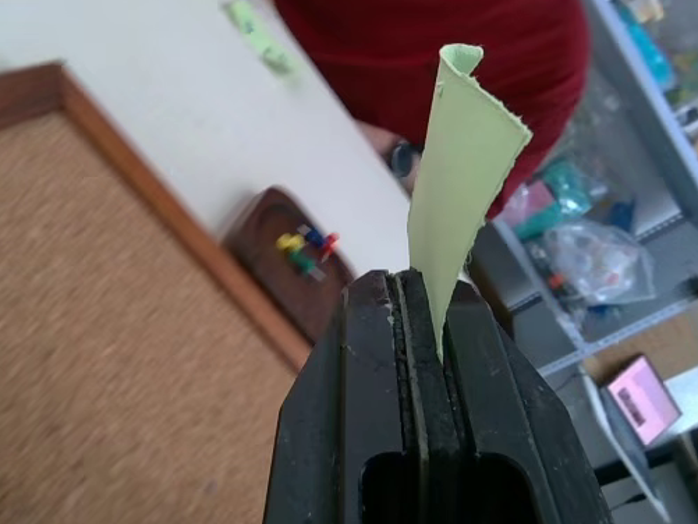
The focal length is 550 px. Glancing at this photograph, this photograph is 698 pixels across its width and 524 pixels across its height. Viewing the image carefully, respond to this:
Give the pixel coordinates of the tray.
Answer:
(270, 276)

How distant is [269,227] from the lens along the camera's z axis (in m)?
0.285

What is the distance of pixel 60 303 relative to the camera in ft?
0.525

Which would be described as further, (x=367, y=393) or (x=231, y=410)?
(x=231, y=410)

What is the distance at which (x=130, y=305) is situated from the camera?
0.181 metres

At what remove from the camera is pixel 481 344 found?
0.070 meters

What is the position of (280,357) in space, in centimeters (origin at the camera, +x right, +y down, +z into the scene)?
(-2.9, 4.1, 23.6)

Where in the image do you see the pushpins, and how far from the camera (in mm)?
[296, 247], 292 mm

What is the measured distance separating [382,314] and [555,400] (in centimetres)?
2.4

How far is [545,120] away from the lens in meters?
0.795

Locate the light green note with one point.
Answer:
[463, 176]

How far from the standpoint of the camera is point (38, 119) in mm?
190

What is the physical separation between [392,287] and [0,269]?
123mm

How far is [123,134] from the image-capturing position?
21.3 cm

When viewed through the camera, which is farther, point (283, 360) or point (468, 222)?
point (283, 360)

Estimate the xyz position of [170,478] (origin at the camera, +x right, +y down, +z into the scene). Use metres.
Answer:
(-0.052, 0.063, 0.160)

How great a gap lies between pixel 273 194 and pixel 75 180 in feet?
0.414

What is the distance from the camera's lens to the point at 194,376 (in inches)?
7.44

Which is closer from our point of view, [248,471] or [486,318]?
[486,318]
